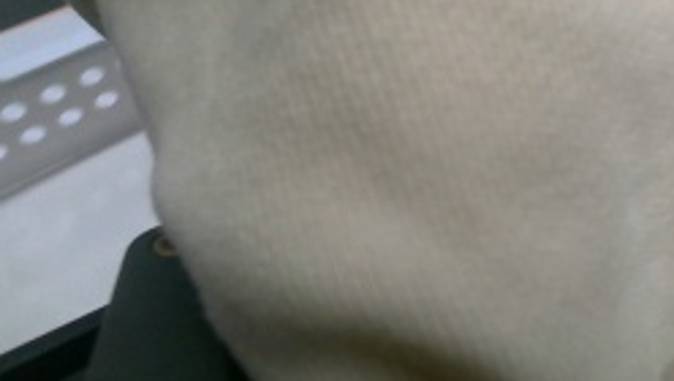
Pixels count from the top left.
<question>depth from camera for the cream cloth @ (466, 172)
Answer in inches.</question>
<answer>2 in or so.</answer>
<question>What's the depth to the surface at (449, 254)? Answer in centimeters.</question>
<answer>Around 5 cm.</answer>
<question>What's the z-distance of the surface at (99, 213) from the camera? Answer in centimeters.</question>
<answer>Looks like 26 cm.</answer>
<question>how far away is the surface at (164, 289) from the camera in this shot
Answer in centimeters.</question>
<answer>It's roughly 8 cm from the lens.</answer>
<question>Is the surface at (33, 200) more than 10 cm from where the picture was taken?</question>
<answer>yes</answer>
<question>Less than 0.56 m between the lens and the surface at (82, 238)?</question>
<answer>yes</answer>
